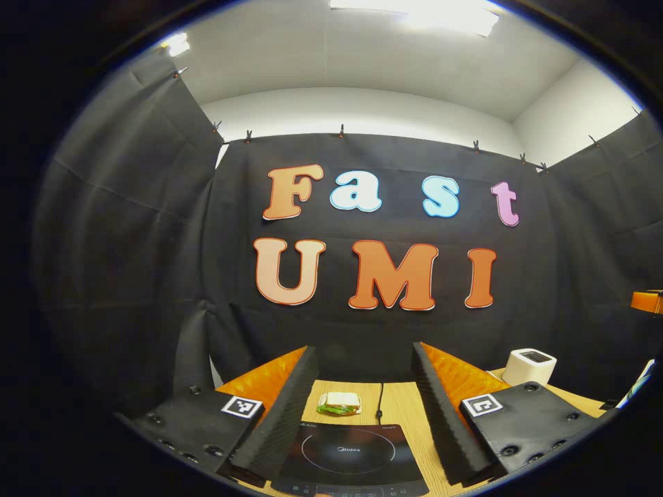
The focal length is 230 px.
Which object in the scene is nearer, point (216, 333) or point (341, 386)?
point (341, 386)

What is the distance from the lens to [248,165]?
107.7 centimetres

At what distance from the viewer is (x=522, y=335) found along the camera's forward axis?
0.708 metres

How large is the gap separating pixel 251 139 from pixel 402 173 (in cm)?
91.9

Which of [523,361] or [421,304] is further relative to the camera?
[421,304]

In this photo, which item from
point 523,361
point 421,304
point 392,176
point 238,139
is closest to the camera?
point 523,361

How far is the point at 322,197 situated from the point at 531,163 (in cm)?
139.8

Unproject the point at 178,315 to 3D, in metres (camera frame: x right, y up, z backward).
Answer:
(-0.630, -0.293, -0.697)

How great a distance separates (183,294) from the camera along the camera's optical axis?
756mm

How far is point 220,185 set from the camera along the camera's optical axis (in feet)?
3.401

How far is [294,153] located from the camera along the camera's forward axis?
1066 millimetres

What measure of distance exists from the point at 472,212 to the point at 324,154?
0.814 metres

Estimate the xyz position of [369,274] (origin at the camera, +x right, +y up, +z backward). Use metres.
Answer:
(0.150, -0.119, -0.873)

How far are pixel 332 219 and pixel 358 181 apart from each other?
0.242m

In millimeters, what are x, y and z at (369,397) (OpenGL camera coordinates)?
(105, -571, -576)

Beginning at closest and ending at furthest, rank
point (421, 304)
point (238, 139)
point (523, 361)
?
point (523, 361)
point (421, 304)
point (238, 139)

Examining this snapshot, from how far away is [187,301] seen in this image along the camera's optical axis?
771 mm

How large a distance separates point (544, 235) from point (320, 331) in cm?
131.7

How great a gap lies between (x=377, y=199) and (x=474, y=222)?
0.486 meters

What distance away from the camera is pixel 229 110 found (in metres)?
1.549

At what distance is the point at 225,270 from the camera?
95.2cm

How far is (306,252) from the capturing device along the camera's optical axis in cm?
92.7

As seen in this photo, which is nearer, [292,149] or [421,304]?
[421,304]
